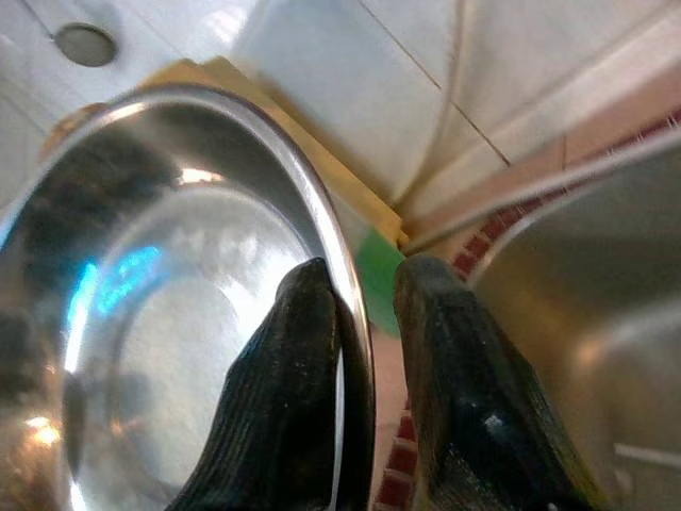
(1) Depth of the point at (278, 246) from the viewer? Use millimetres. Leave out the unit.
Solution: 136
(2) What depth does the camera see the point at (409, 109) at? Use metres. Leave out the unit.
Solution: 0.415
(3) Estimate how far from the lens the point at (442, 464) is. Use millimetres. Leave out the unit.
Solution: 62
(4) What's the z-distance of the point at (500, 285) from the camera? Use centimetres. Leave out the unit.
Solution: 34.6
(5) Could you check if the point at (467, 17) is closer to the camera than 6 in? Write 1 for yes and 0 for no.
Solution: 0
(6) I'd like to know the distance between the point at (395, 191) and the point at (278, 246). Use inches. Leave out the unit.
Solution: 14.1
